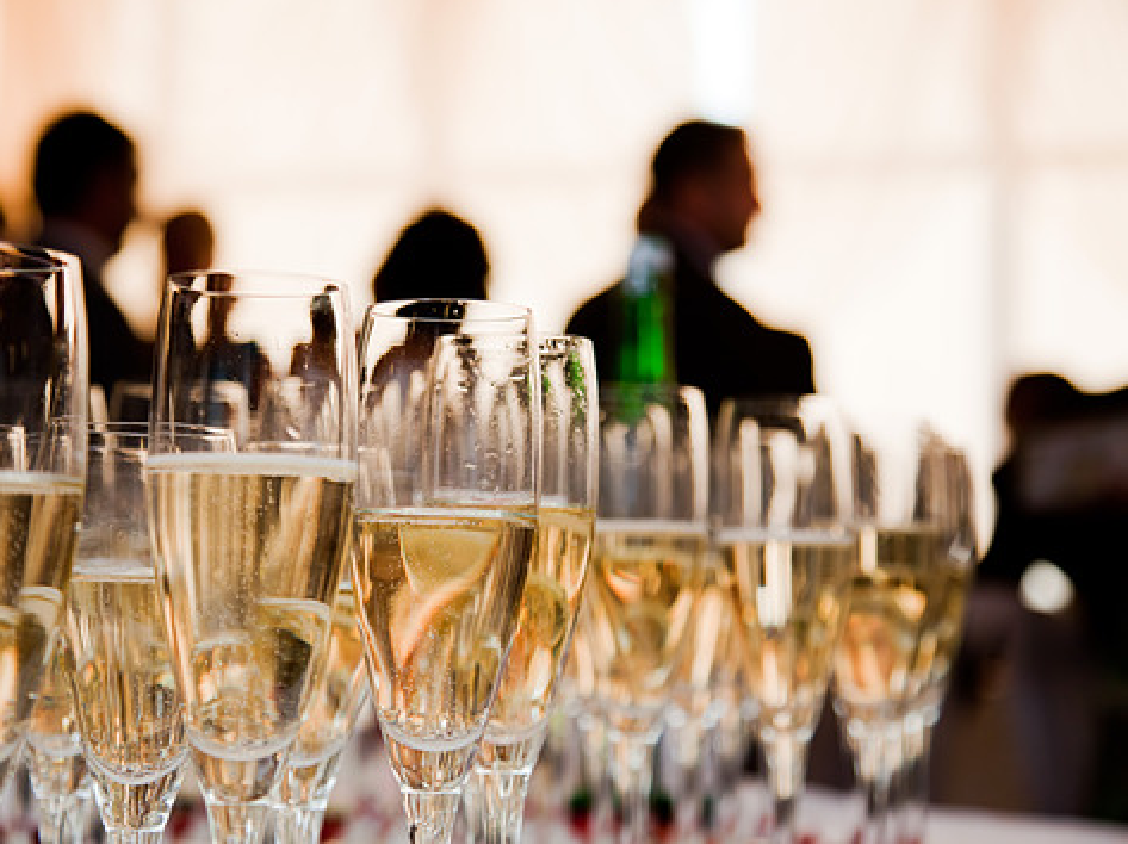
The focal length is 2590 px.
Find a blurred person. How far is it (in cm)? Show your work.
Pixel: (697, 244)
Opposite edges: (683, 125), (714, 416)
Span in the image = √((714 − 683)² + (416 − 125)²) = 293 px
Physical span ≈ 55.0 cm
Depth = focal length × physical span ÷ span in the image = 2590 × 55.0 ÷ 293 = 486.2 cm
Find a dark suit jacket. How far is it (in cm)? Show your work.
Pixel: (707, 342)
Opposite edges: (578, 311), (812, 370)
Span in the image = √((812 − 578)² + (370 − 311)²) = 241 px
Physical span ≈ 43.4 cm
Depth = focal length × physical span ÷ span in the image = 2590 × 43.4 ÷ 241 = 466.4 cm
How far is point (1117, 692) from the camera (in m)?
4.75
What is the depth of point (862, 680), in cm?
254.2
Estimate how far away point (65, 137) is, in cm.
478.0
